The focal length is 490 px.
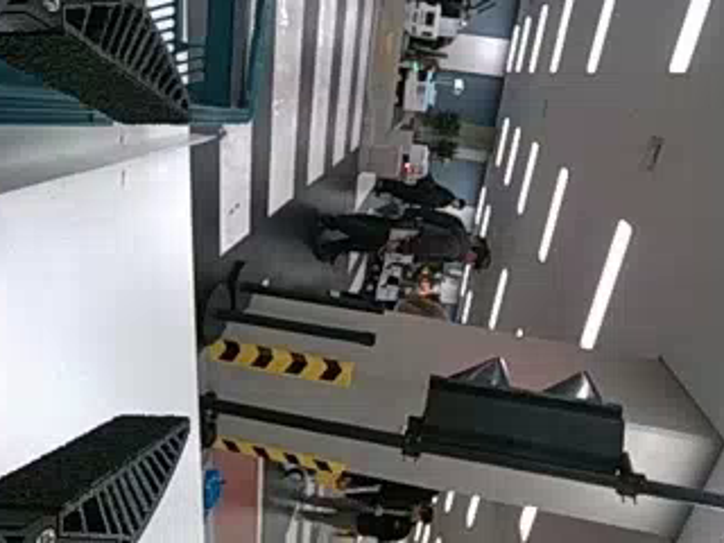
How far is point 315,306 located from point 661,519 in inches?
91.76

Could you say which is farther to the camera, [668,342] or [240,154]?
[668,342]

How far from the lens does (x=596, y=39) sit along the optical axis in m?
5.748

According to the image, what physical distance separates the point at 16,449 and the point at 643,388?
3065 mm

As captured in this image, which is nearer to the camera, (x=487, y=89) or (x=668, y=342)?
(x=668, y=342)

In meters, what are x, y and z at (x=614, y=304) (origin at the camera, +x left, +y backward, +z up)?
(-2.091, -3.985, -0.272)

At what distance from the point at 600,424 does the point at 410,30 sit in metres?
8.073

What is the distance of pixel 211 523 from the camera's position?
3.255 meters

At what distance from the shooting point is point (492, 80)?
40.902 ft

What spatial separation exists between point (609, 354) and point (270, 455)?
7.235ft

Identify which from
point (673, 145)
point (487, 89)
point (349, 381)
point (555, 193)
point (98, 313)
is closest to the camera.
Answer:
point (98, 313)

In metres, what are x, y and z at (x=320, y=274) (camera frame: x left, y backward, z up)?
(0.452, -5.397, -0.036)

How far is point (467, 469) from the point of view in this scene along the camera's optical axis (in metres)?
2.714

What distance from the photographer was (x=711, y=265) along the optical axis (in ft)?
8.965

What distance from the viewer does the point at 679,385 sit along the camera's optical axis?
281.4 centimetres

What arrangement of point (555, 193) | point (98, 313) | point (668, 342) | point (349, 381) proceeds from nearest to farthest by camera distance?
point (98, 313) < point (349, 381) < point (668, 342) < point (555, 193)

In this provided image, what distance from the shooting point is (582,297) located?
4783mm

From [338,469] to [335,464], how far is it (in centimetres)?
3.3

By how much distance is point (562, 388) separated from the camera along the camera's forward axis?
193.1cm

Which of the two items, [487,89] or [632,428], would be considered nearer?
[632,428]

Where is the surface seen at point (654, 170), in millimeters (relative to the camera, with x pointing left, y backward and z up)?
(-2246, -3663, 774)

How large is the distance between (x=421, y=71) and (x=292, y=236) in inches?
239.09

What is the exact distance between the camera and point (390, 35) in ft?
22.571
